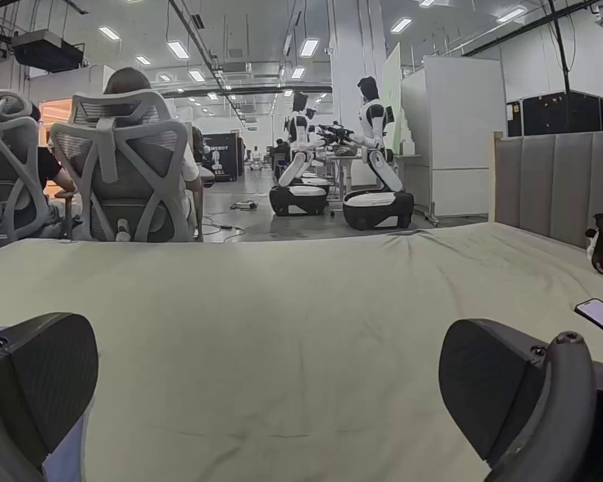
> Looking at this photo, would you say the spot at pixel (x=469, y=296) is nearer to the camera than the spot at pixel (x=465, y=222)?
Yes
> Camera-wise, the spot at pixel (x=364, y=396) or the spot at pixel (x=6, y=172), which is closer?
The spot at pixel (x=364, y=396)
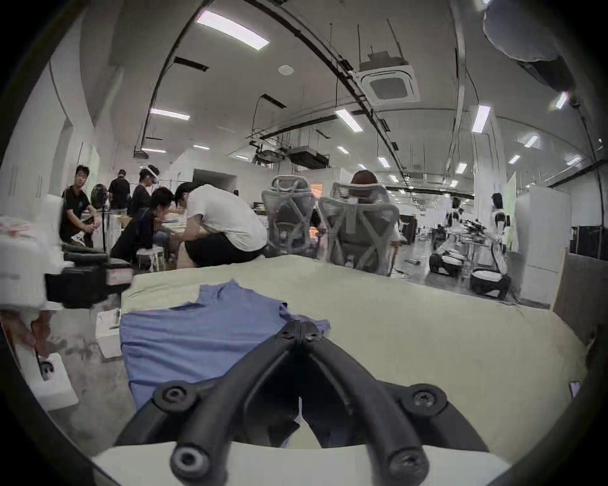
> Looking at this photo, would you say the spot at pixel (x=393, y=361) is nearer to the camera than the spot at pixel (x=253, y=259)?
Yes
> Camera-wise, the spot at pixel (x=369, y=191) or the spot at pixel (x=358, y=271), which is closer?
The spot at pixel (x=369, y=191)
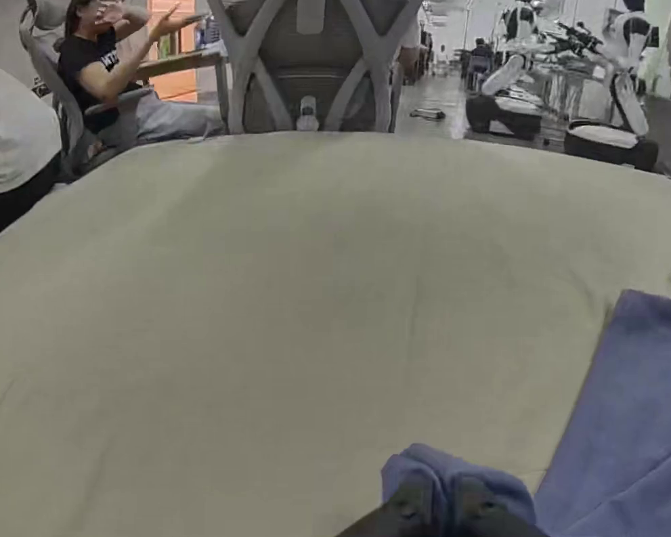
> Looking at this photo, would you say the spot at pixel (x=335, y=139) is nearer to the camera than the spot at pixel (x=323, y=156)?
No
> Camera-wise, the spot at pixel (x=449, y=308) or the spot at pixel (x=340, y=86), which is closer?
The spot at pixel (x=449, y=308)
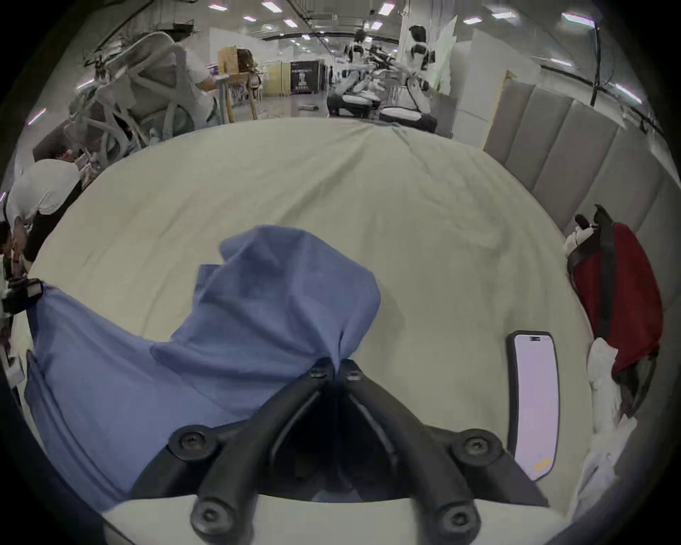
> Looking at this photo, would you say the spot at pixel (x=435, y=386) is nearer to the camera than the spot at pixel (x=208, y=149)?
Yes
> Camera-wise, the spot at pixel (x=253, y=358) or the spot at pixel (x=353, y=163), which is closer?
The spot at pixel (x=253, y=358)
